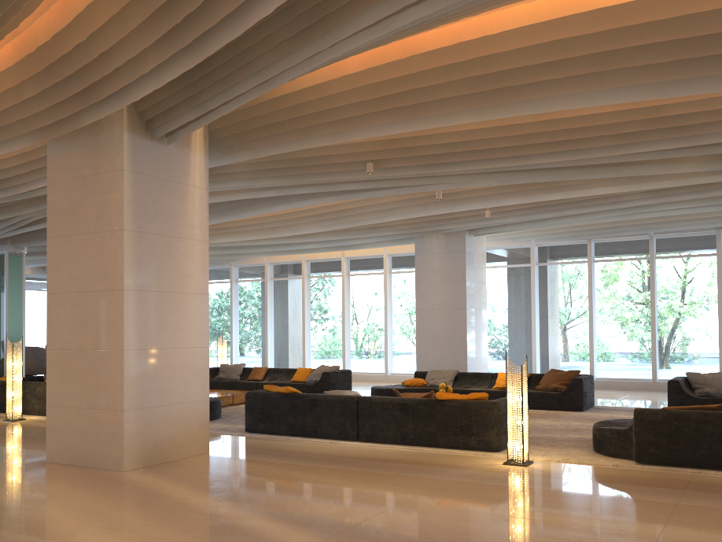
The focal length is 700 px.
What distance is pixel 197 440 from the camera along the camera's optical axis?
26.4 feet

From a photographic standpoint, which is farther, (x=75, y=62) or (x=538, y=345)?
(x=538, y=345)

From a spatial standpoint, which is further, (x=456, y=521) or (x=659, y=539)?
(x=456, y=521)

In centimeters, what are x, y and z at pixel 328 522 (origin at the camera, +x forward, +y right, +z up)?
(511, -24, -187)

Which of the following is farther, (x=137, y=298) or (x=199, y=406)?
(x=199, y=406)

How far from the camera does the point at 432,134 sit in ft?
29.0

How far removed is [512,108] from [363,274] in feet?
42.4

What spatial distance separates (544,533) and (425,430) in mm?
3572

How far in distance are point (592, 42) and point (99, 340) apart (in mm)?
5628

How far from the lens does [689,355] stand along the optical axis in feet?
49.8

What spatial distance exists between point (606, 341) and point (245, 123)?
36.6ft

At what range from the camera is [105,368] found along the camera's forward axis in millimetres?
7377

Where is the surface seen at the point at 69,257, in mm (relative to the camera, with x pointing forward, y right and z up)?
(7785, -3189, 141)

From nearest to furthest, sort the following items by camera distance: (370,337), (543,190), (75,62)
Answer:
(75,62), (543,190), (370,337)

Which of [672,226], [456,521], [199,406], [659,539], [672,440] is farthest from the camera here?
[672,226]

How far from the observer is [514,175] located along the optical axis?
31.8ft

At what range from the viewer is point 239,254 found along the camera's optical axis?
64.2 feet

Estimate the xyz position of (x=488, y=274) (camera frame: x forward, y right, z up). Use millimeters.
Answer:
(17782, 3255, -83)

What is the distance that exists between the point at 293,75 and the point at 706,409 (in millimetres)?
5095

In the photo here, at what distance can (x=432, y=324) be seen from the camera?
15558mm

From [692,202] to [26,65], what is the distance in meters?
10.3

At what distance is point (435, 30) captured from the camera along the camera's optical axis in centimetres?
631

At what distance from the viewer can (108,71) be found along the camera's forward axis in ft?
20.3
